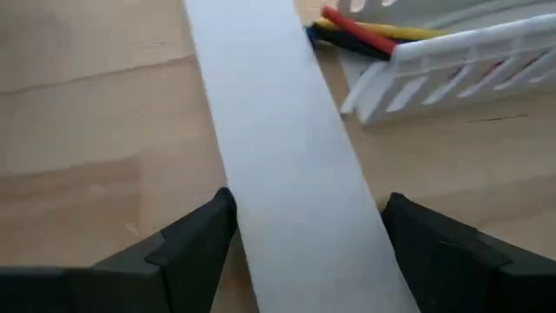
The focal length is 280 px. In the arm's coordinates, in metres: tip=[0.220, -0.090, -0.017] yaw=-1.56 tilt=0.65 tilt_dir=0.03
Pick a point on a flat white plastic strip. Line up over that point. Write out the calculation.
Flat white plastic strip: at (287, 165)
Spot straight below the gripper: (306, 207)
Error right in the image ≈ -0.008 m
Error up in the image ≈ 0.015 m
Image right, in the arm's axes = (cos(yaw), sin(yaw)) = (cos(-1.56), sin(-1.56)) = (0.011, -1.000)
Image up, in the arm's axes = (-sin(yaw), cos(yaw)) = (1.000, 0.011)
Move = error right × image right + error up × image up = -0.008 × (0.011, -1.000) + 0.015 × (1.000, 0.011) = (0.015, 0.008) m
New position = tip + move = (0.220, -0.090) + (0.015, 0.008) = (0.235, -0.082) m
Length of the move = √(0.015² + 0.008²) = 0.017 m
Lined up before the move (within 0.02 m)? 0.017 < 0.02, so yes
